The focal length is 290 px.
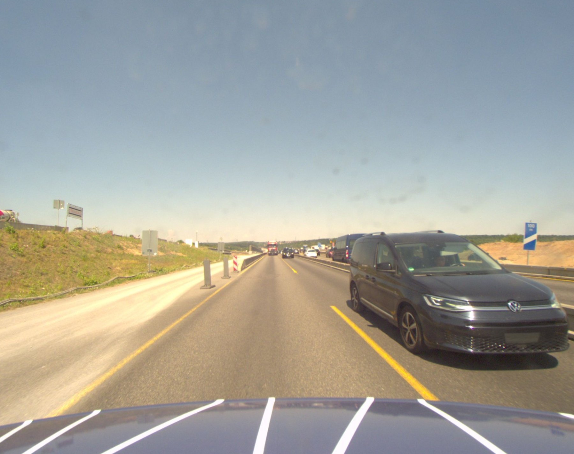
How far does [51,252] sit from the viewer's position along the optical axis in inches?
712

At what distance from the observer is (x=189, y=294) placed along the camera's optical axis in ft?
36.7

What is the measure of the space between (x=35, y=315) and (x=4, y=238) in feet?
40.5

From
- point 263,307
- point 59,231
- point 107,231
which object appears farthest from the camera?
point 107,231

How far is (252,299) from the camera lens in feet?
31.7

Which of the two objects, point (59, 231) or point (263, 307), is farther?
point (59, 231)

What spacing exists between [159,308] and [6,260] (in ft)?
39.9

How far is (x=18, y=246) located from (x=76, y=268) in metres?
3.19

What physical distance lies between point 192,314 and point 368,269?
4701mm

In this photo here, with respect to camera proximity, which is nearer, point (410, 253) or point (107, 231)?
point (410, 253)

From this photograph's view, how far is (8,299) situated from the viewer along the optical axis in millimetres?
11056

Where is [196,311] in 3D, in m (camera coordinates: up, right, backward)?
(-2.40, -2.58, -7.97)

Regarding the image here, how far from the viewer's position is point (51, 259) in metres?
17.2

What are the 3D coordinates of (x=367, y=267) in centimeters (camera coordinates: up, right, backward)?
(-103, 198, -727)

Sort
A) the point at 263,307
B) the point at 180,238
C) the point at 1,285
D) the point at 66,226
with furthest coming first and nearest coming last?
the point at 180,238, the point at 66,226, the point at 1,285, the point at 263,307

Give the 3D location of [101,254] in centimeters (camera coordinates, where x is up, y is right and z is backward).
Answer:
(-225, -1503, -2268)

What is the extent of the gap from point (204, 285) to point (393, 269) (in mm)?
9678

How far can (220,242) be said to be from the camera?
5592 cm

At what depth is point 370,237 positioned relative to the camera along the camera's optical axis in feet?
64.3

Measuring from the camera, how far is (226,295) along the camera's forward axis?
10631 mm

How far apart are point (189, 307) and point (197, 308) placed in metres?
0.42

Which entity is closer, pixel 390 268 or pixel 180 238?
pixel 390 268

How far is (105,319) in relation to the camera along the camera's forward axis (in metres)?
7.19
